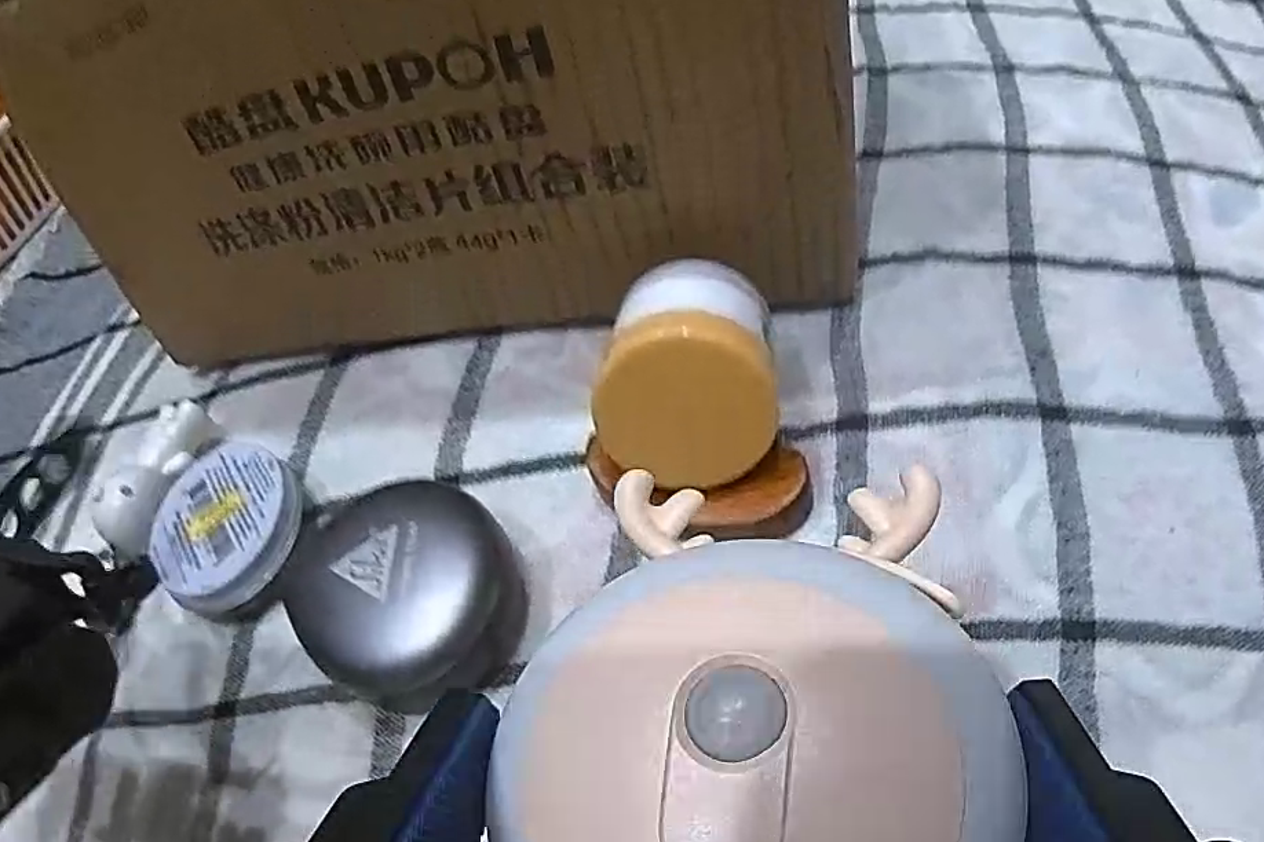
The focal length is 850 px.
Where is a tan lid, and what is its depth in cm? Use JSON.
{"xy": [682, 387], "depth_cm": 17.2}
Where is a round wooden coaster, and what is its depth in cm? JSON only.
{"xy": [759, 504], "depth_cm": 18.6}
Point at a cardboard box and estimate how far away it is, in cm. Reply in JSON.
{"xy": [475, 44], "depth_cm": 15.3}
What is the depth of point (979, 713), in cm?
9.5
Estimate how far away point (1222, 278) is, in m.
0.222
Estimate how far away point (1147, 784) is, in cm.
8.5
